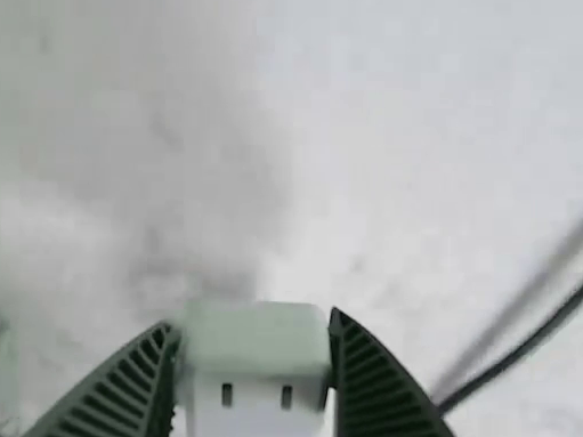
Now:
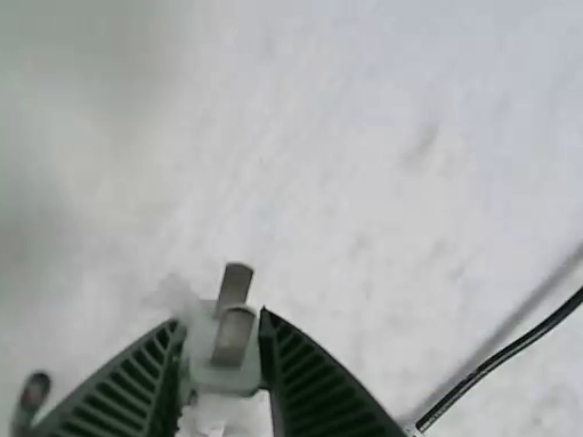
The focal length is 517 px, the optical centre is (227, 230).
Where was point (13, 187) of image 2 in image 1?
out of view
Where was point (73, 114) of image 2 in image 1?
out of view
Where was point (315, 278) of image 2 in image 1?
hidden
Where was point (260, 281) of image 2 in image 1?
hidden
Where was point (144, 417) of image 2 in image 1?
on the gripper
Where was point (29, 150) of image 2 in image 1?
out of view
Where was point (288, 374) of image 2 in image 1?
on the gripper
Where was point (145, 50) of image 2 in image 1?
out of view
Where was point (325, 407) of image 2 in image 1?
on the gripper
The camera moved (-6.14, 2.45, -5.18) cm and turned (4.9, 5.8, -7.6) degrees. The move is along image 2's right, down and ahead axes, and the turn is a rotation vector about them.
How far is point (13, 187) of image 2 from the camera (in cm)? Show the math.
Match in image 1: out of view, so can't triangulate
Estimated depth ≈ 17.1 cm
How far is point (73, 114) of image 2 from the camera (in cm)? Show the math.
Match in image 1: out of view, so can't triangulate
Estimated depth ≈ 16.0 cm
